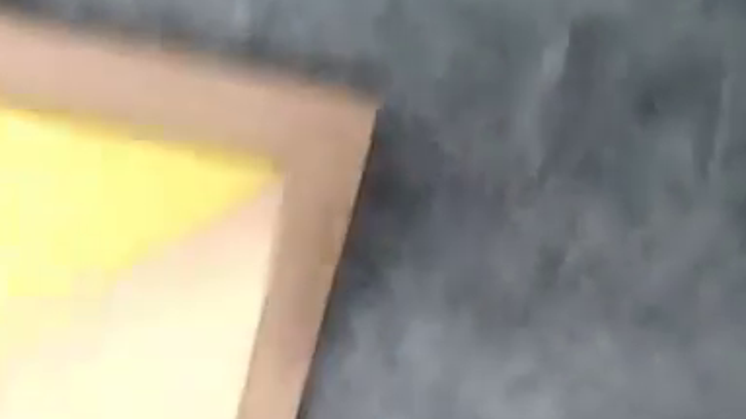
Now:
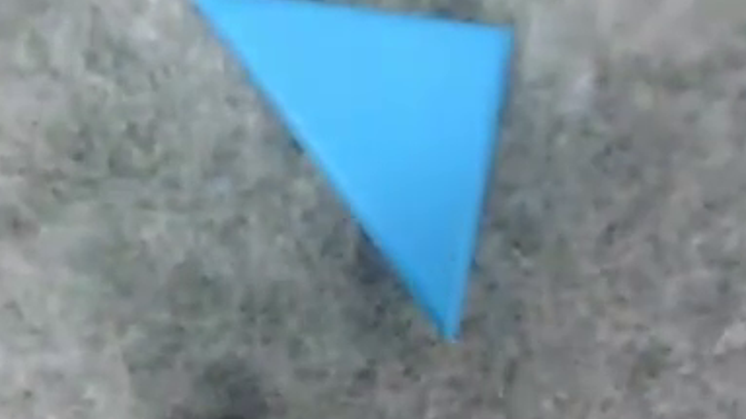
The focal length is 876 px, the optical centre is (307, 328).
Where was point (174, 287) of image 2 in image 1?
out of view
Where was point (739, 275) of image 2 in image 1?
out of view
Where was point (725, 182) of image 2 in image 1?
out of view
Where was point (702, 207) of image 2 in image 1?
out of view
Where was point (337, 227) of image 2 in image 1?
out of view
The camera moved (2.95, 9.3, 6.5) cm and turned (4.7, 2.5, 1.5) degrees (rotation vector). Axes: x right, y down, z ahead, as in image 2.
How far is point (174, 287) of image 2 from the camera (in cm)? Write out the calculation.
Same point in image 1: out of view, so can't triangulate
Depth by eye ≈ 10.9 cm
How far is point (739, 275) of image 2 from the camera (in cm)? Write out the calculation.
Same point in image 1: out of view, so can't triangulate
Depth by eye ≈ 11.0 cm
